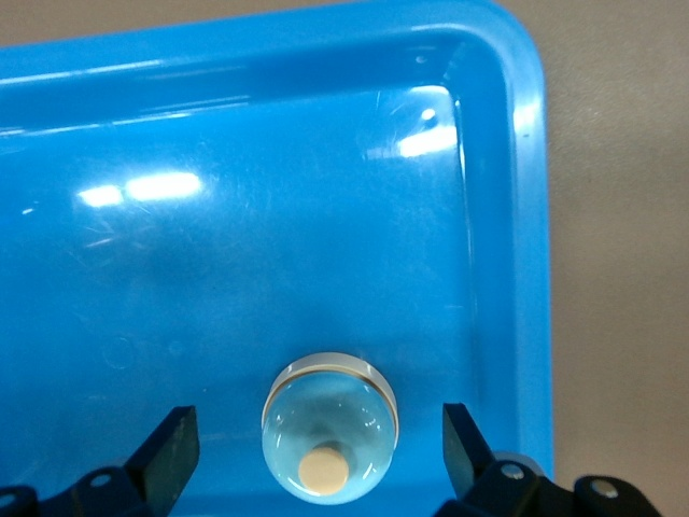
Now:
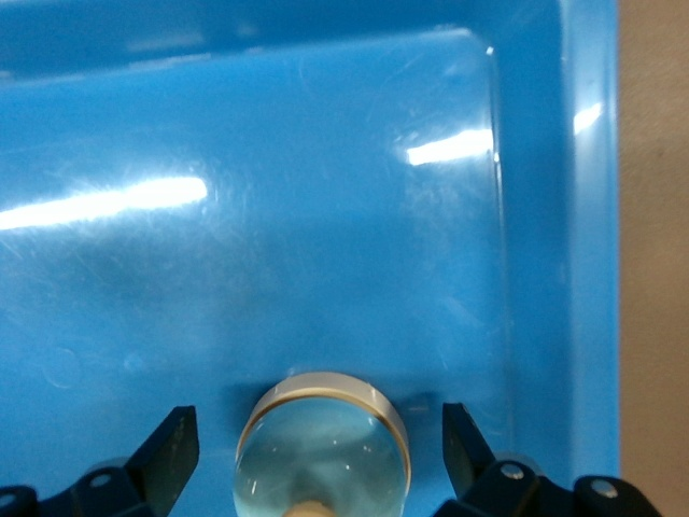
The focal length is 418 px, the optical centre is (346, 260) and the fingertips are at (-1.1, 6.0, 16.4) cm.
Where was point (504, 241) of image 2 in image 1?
[469, 250]
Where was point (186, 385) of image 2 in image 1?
[220, 365]
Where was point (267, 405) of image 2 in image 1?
[283, 380]
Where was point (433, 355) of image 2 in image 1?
[416, 337]
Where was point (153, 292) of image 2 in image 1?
[192, 291]
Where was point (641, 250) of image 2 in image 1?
[576, 254]
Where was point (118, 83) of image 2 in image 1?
[158, 124]
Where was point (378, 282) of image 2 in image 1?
[371, 280]
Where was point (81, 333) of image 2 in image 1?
[133, 323]
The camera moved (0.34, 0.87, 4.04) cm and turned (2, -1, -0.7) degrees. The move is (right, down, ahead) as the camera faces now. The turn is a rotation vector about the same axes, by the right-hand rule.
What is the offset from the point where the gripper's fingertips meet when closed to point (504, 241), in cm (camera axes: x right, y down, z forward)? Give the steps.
Same point in image 1: (469, 250)
Lens distortion: small
With the camera's turn undone = (469, 250) rotated by (-2, 1, 0.7) degrees = (477, 266)
Shift in x = 477 - 504 = -27 px
Pixels from centre = 477 - 346 = 131 px
Depth = (focal length * move right - pixels from centre * move ahead) / shift = (418 * 0.34 - 131 * 4.04) / (-27) = (142.12 - 529.24) / (-27) = -387.12 / (-27) = 14.3 cm
Right of the camera = (x - centre x) * depth / focal length = (504 - 346) * 14.3 / 418 = 5.4 cm
Down from the camera = (y - centre y) * depth / focal length = (241 - 260) * 14.3 / 418 = -0.7 cm
From the fingertips = (right, down, depth) - fingertips = (5.4, -0.7, 14.3) - (-1.1, 6.0, 16.4) = (6.5, -6.7, -2.1) cm
Between the fingers? no
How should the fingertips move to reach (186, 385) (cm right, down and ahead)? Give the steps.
Same point in image 1: (220, 365)
Lens distortion: small
With the camera's turn undone = (220, 365) rotated by (-2, 1, 0.7) degrees = (225, 379)
Shift in x = 225 - 186 = 39 px
Pixels from centre = 225 - 346 = -121 px
Depth = (focal length * move right - pixels from centre * move ahead) / shift = (418 * 0.34 - (-121) * 4.04) / 39 = (142.12 - (-488.84)) / 39 = 630.96 / 39 = 16.2 cm
Right of the camera = (x - centre x) * depth / focal length = (186 - 346) * 16.2 / 418 = -6.2 cm
Down from the camera = (y - centre y) * depth / focal length = (385 - 260) * 16.2 / 418 = 4.8 cm
From the fingertips = (right, down, depth) - fingertips = (-6.2, 4.8, 16.2) - (-1.1, 6.0, 16.4) = (-5.1, -1.2, -0.2) cm
Between the fingers? no
